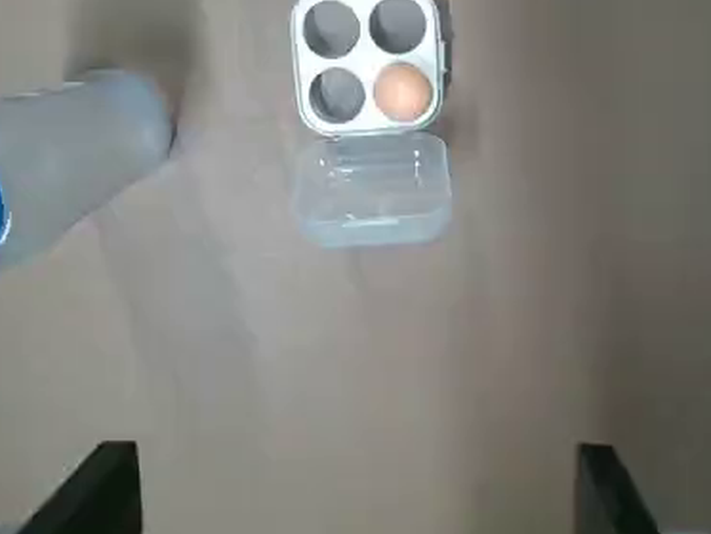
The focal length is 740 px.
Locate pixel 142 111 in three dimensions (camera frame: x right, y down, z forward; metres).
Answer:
(-0.149, -0.110, 0.523)

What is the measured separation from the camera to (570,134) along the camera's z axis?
1.804 feet

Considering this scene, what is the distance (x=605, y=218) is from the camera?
57.0 cm

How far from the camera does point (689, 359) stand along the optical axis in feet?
1.990

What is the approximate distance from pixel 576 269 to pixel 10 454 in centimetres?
51.2

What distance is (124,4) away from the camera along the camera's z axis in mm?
539

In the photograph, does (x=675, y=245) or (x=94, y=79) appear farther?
(x=675, y=245)

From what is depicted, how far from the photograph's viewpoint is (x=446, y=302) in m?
0.602

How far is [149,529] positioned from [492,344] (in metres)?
0.353

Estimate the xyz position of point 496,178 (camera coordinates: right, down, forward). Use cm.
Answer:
(10.9, -6.9, 56.5)

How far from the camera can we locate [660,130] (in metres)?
0.545

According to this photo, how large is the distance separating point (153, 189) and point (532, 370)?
34.1 cm

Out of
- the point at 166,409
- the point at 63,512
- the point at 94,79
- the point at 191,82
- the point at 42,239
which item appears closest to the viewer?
the point at 63,512

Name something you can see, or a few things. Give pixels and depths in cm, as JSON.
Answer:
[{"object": "small open egg box", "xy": [370, 71], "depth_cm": 51.5}]

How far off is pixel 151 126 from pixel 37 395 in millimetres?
272

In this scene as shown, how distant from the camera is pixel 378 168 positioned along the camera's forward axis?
1.673ft

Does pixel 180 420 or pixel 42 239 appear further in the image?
pixel 180 420

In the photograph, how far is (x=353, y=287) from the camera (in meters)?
0.603
